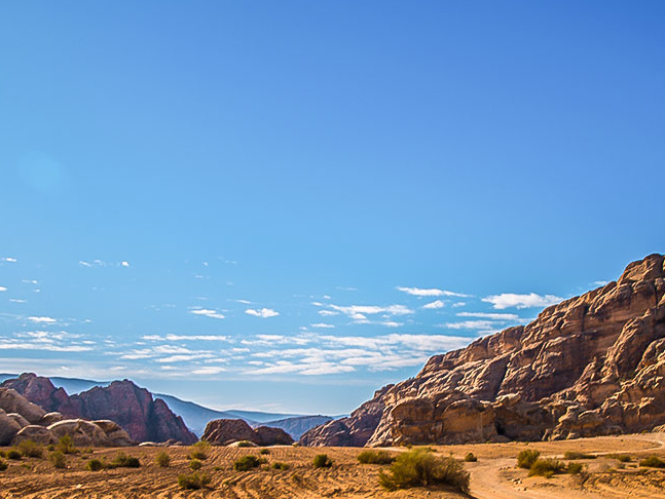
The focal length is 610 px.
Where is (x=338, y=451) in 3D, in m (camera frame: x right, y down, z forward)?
(0.67, 17.33, 50.84)

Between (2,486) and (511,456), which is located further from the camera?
(511,456)

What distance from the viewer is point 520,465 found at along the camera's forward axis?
30.7 metres

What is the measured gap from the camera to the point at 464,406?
6696 centimetres

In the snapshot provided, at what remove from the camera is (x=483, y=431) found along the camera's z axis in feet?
212

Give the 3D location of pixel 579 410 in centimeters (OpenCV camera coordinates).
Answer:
(2956, 1935, 6840)

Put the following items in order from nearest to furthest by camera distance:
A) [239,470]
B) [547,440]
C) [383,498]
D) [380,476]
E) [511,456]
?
[383,498], [380,476], [239,470], [511,456], [547,440]

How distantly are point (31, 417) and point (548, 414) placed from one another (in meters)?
57.1

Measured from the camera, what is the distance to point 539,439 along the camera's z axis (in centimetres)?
6357

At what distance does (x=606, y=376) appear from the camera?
74048 mm

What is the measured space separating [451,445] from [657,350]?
30.3 metres

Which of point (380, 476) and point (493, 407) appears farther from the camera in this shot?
point (493, 407)

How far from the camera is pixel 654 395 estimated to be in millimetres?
63410

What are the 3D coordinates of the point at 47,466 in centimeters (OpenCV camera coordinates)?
(-1341, 1061, 3049)

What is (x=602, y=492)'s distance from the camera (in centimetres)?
1838

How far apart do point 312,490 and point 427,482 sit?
381 centimetres

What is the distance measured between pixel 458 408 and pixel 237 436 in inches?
1055

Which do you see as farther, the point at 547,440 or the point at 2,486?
the point at 547,440

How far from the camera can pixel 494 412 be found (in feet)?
218

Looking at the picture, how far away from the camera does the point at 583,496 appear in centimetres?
1783

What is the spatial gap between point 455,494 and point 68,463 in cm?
2270

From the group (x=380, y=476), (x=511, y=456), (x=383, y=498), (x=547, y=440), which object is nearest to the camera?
(x=383, y=498)

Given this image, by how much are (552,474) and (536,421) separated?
44.9 meters
